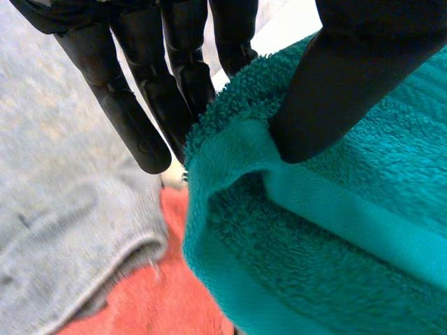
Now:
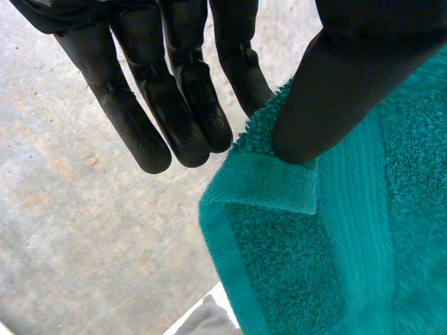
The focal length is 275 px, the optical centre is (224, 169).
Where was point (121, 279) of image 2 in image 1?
[25, 149]
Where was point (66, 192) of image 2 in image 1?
out of view
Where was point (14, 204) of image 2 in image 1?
out of view
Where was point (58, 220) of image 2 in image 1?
out of view
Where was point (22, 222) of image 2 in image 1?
out of view
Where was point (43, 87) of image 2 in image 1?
out of view
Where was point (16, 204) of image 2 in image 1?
out of view
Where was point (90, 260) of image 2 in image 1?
out of view
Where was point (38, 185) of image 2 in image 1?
out of view
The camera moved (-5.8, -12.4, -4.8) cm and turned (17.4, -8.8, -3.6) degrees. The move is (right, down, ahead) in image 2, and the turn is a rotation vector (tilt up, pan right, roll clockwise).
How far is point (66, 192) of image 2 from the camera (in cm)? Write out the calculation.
Same point in image 1: out of view, so can't triangulate
Estimated depth ~ 49.3 cm
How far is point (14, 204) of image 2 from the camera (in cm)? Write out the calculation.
Same point in image 1: out of view, so can't triangulate
Estimated depth ~ 48.0 cm
